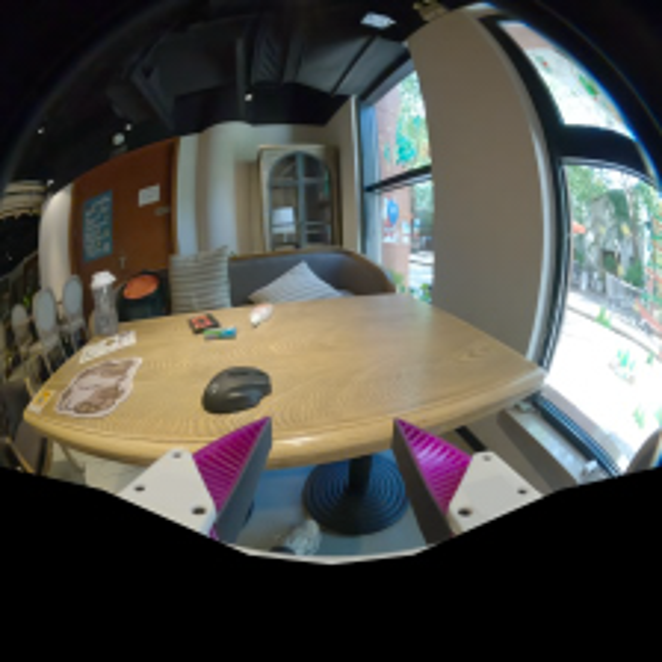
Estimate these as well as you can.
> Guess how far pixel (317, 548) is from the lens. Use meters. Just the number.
0.700
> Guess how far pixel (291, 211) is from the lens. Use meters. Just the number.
2.518
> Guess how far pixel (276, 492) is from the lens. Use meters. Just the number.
0.976
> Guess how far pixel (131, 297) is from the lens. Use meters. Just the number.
1.268
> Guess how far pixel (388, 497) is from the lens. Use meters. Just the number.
0.850
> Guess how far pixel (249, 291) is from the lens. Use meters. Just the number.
1.687
